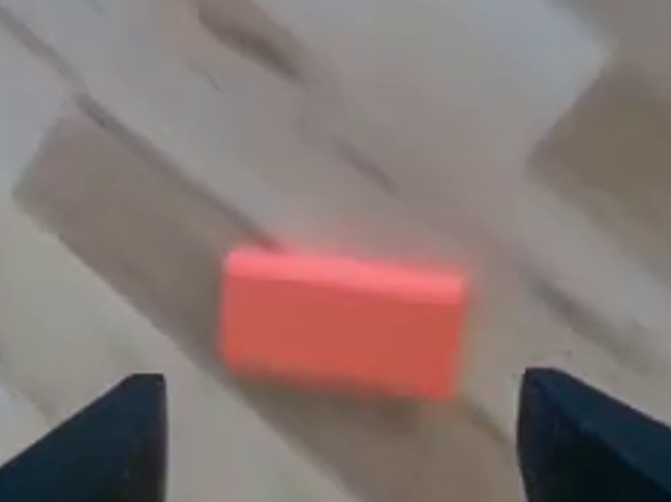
Q: Planning a pinch grasp on the orange block near (334, 319): how wide is it?
A: about 1.3 inches
Q: Can you estimate how long the orange block near (334, 319) is?
A: about 2.4 inches
